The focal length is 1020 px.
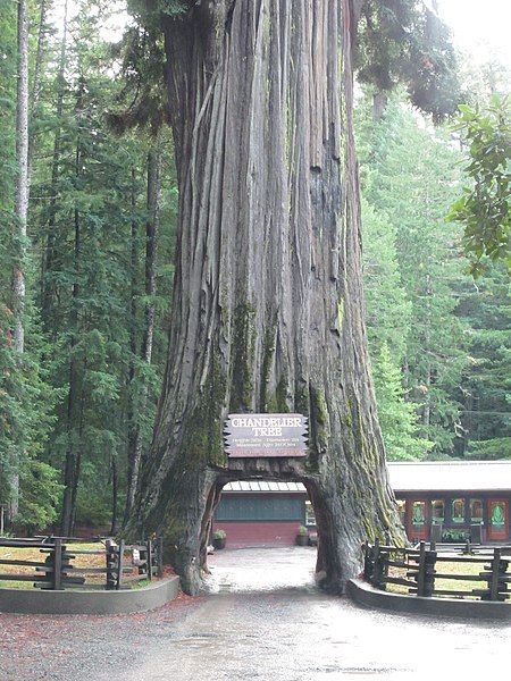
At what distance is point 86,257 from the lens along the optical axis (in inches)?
1193

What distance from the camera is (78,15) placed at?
3434cm

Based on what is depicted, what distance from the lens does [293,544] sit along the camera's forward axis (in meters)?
31.0

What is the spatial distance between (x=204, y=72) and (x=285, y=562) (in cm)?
1167

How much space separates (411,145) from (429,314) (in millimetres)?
8302

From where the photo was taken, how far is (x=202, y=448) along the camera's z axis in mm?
15953

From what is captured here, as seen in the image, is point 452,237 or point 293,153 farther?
point 452,237

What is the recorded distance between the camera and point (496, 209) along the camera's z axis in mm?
5098

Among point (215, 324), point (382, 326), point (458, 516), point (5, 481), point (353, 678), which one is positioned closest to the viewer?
point (353, 678)

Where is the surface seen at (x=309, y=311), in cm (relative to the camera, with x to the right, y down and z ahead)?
(89, -48, 1688)

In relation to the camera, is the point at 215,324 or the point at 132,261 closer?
the point at 215,324

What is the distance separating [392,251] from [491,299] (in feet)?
26.6

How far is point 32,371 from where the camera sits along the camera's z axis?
22672 mm

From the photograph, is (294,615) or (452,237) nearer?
(294,615)

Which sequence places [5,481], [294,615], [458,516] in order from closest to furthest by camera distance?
[294,615] < [5,481] < [458,516]

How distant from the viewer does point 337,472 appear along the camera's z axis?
16.2m

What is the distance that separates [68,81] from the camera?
112ft

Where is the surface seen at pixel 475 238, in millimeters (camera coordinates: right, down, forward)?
(1106, -512, 5145)

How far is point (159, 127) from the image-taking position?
21.9m

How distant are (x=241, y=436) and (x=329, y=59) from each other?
6.95 meters

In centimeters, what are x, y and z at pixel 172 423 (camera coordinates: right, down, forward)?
(-135, 135, 1655)

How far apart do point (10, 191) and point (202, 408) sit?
26.5 ft

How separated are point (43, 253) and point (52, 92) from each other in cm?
512
